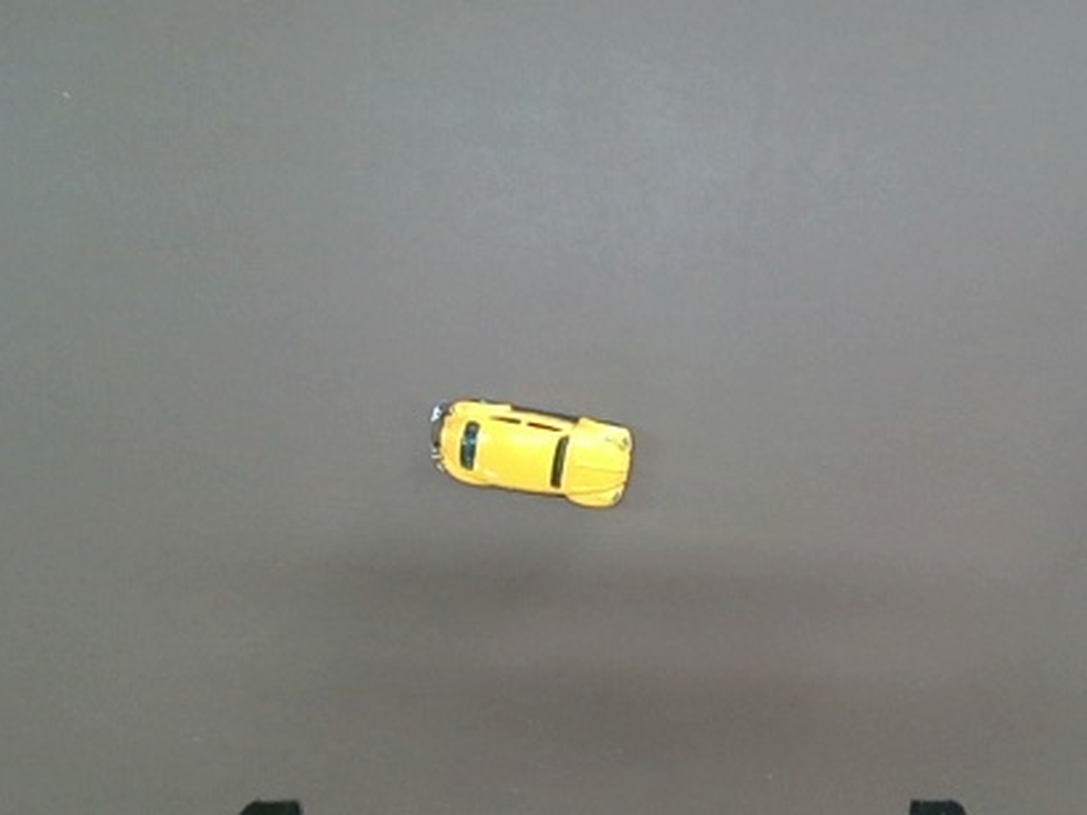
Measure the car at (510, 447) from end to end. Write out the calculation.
Actual size ≈ 10.9 cm
Edges: (435, 433), (629, 470)
Size in the image = √((629 - 435)² + (470 - 433)²) = 197 px
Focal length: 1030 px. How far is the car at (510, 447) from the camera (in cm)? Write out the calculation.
Depth = focal length · actual size / size in the image = 1030 · 10.9 / 197 = 57.0 cm
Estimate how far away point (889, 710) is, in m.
0.616
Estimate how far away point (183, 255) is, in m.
0.567
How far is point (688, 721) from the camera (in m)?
0.612
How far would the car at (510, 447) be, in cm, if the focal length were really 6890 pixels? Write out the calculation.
Depth = focal length · actual size / size in the image = 6890 · 10.9 / 197 = 381.2 cm
